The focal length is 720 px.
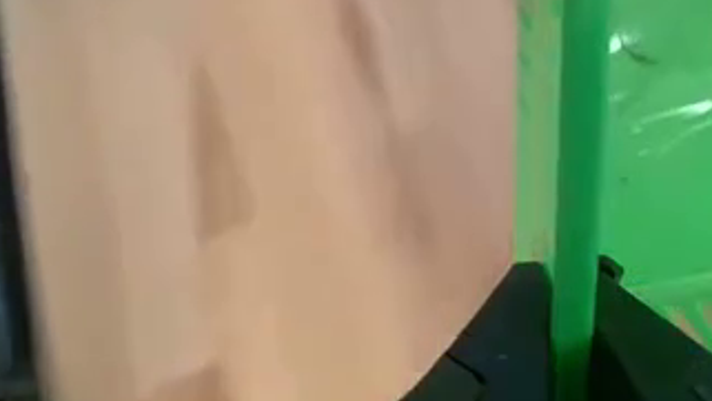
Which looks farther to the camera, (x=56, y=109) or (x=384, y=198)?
(x=56, y=109)

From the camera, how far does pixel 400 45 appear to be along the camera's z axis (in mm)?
422

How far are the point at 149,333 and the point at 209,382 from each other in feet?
0.148

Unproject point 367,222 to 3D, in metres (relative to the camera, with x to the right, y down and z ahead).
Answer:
(0.008, 0.012, 0.398)

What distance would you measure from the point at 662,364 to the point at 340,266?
329mm

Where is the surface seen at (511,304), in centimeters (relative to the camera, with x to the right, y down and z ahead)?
(1.9, 1.3, 8.7)

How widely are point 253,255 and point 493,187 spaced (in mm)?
136

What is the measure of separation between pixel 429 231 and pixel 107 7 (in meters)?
0.261

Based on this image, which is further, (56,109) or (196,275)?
(56,109)

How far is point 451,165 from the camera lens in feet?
1.291

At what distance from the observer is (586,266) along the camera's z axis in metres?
0.081

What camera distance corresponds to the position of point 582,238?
81 millimetres

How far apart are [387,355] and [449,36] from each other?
7.23 inches

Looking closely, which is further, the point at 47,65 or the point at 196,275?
the point at 47,65

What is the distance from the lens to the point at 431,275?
0.380 m

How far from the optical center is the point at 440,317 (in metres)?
0.373

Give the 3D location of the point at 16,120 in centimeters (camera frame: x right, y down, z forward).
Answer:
(-20.4, -5.0, 48.0)

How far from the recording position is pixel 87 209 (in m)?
0.448

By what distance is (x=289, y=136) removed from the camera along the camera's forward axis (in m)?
0.426

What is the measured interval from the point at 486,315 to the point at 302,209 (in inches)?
12.95

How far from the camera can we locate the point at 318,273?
398 mm
